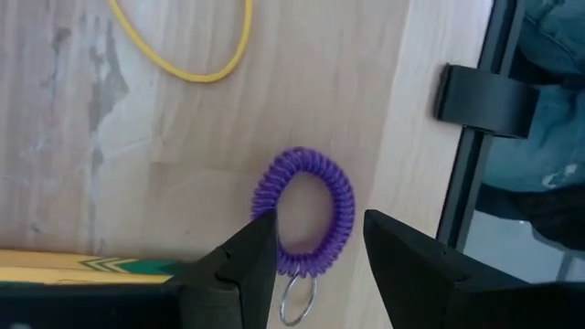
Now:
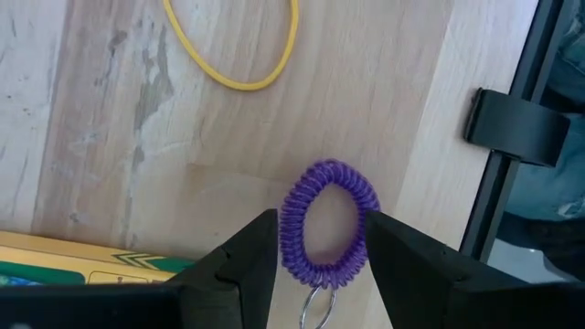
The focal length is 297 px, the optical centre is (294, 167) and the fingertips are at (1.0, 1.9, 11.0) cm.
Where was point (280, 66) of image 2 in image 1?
[237, 55]
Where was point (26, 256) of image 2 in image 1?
out of view
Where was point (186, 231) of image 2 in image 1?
[156, 232]
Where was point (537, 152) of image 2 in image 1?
[508, 125]
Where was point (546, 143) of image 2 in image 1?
[517, 117]
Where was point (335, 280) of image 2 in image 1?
[312, 268]
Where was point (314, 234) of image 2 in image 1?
[287, 223]
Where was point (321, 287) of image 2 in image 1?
[299, 276]
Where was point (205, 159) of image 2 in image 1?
[168, 156]
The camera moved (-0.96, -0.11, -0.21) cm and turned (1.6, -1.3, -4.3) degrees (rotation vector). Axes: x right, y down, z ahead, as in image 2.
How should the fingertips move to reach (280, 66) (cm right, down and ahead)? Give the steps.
In image 1: (237, 55)
Lens distortion: small
Without the rotation = (237, 55) rotated by (-1.6, 1.3, 4.3) degrees = (253, 61)
Parallax in x = 253 − 280 = -27 px
Pixels from centre = 253 − 294 = -41 px
Depth = (focal length × move right − pixels from centre × move ahead) / parallax = (297 × (-0.96) − (-41) × (-0.21)) / (-27) = (-285.12 − 8.61) / (-27) = -293.73 / (-27) = 10.9 cm
Right of the camera = (x − centre x) × depth / focal length = (280 − 294) × 10.9 / 297 = -0.5 cm
Down from the camera = (y − centre y) × depth / focal length = (66 − 167) × 10.9 / 297 = -3.7 cm
Offset = (right, down, depth) − fingertips = (-0.5, -3.7, 10.9) − (1.0, 1.9, 11.0) = (-1.5, -5.6, -0.1) cm
Is that point where the fingertips would close? no
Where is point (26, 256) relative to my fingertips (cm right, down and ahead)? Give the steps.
In image 1: out of view, so can't triangulate
Estimated depth ≈ 9.2 cm
Right of the camera ≈ -8.5 cm
Down from the camera ≈ 2.8 cm
Offset = (right, down, depth) − fingertips = (-8.5, 2.8, 9.2) − (1.0, 1.9, 11.0) = (-9.5, 0.9, -1.8) cm
Is that point where the fingertips would close? no
